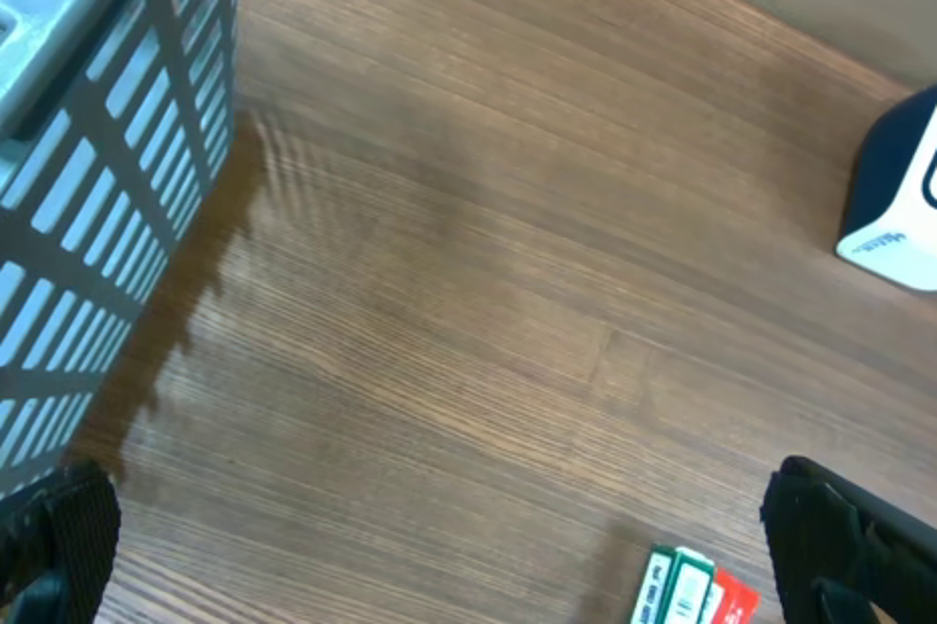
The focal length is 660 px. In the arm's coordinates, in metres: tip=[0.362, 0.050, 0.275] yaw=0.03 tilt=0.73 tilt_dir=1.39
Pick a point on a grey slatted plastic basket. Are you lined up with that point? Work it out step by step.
Grey slatted plastic basket: pixel (15, 81)
Where the gripper would land if lowered vertically: (346, 447)
Offset right in the picture ≈ -0.074 m
Offset up in the picture ≈ 0.069 m
Picture right, in the arm's axes = (cos(yaw), sin(yaw)) = (cos(0.03), sin(0.03)) = (1.000, 0.030)
Picture up, in the arm's axes = (-sin(yaw), cos(yaw)) = (-0.030, 1.000)
Move = offset right * picture right + offset up * picture up = -0.074 * (1.000, 0.030) + 0.069 * (-0.030, 1.000) = (-0.076, 0.067) m
Goal = tip + move = (0.362, 0.050) + (-0.076, 0.067) = (0.286, 0.117) m
Distance to move = sqrt((-0.076)^2 + 0.067^2) = 0.101 m
Lined up (within 0.02 m)? 0.101 >= 0.02, so no
